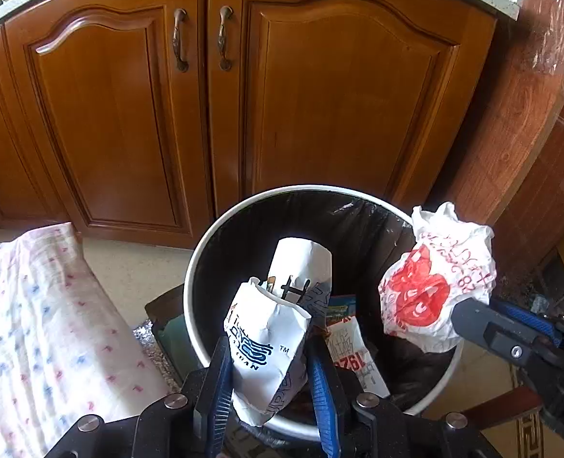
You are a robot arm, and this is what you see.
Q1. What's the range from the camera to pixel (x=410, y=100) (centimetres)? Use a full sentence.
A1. The distance from the camera to pixel (x=410, y=100) is 41.6 cm.

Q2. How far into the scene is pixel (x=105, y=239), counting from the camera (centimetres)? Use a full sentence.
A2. The depth of pixel (x=105, y=239) is 75.5 cm.

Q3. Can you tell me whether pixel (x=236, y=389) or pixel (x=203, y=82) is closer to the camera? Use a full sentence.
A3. Pixel (x=236, y=389) and pixel (x=203, y=82) differ in depth, and the closer of them is pixel (x=236, y=389).

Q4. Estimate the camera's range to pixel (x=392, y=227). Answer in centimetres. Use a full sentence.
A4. From the viewpoint of this photo, pixel (x=392, y=227) is 23.7 cm away.

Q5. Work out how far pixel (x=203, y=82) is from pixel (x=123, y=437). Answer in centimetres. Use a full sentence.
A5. The distance of pixel (x=203, y=82) from pixel (x=123, y=437) is about 48.2 cm.

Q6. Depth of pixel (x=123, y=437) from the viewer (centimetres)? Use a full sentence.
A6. Pixel (x=123, y=437) sits 5.7 cm from the camera.

